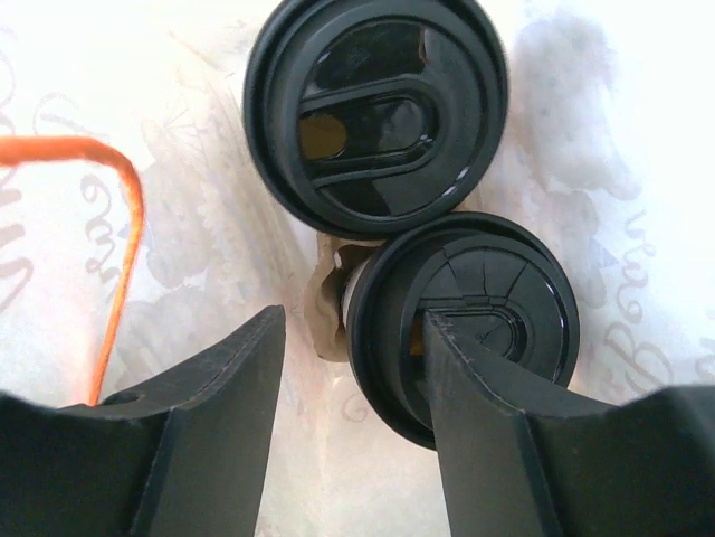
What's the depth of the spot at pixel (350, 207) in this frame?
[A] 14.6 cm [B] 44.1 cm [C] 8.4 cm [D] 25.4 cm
A
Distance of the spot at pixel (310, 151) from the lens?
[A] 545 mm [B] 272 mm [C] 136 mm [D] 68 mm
C
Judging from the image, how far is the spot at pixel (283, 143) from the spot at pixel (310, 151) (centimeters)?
0.9 cm
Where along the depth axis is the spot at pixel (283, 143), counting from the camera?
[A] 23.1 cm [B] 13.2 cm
B
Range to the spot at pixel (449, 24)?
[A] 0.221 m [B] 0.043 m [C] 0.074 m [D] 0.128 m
D
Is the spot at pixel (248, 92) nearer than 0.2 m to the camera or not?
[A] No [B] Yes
B
